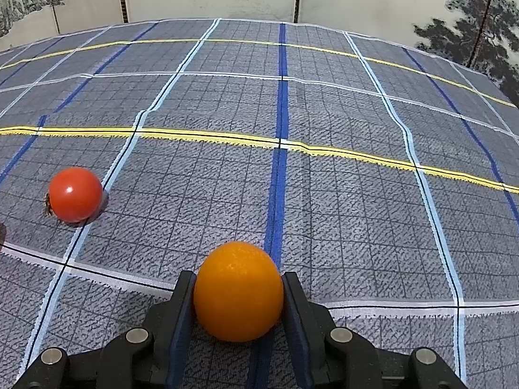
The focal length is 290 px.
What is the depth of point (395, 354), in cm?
6.8
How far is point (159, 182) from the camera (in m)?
0.168
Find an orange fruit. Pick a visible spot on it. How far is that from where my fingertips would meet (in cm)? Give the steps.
Where the fingertips would meet: pixel (238, 286), depth ≈ 12.9 cm
Orange fruit: pixel (237, 294), depth ≈ 9.3 cm
Ahead = object depth − fingertip depth = 9.3 − 12.9 = -3.6 cm
Right of the fingertips ≈ -0.1 cm
Down from the fingertips ≈ -0.7 cm
Straight-line distance = √(ahead² + right² + down²) = √((-3.6)² + (-0.1)² + (-0.7)²) = 3.7 cm
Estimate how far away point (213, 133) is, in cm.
19.7
